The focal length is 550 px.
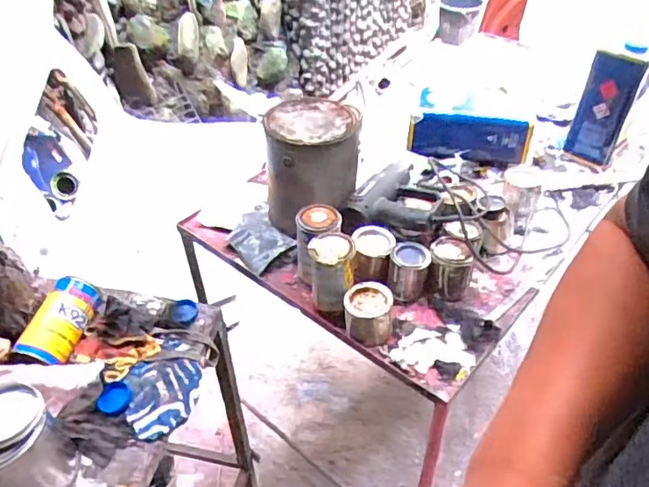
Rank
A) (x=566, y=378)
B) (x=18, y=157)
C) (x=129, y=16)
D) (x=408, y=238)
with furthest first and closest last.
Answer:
(x=129, y=16) → (x=18, y=157) → (x=408, y=238) → (x=566, y=378)

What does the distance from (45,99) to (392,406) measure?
148.1 centimetres

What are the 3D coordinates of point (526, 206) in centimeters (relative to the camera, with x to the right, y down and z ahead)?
(38.5, -7.1, 106.1)

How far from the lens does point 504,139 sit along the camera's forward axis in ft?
3.734

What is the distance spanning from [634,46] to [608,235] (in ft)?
2.710

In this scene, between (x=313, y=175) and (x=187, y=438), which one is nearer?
(x=313, y=175)

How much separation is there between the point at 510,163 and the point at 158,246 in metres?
0.929

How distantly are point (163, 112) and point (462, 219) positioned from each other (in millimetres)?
1993

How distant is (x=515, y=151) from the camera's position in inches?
45.27

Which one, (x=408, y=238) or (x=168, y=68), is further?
(x=168, y=68)

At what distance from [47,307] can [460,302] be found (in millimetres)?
643

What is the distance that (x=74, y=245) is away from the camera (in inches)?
58.27

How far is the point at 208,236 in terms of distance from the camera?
106.2cm

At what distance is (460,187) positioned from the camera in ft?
3.474

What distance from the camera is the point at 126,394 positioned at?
0.776m

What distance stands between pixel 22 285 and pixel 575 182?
1046 millimetres

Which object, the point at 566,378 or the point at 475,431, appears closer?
the point at 566,378

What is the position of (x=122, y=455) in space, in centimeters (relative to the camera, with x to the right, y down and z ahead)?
(-26.4, 27.6, 72.0)

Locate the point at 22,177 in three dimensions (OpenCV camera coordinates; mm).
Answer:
(-768, -168, 1399)

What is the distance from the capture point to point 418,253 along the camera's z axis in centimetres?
92.7

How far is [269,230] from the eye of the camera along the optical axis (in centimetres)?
103.6

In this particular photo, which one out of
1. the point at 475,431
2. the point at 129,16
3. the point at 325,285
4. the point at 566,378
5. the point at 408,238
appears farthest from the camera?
the point at 129,16

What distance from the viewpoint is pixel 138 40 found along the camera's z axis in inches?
99.36
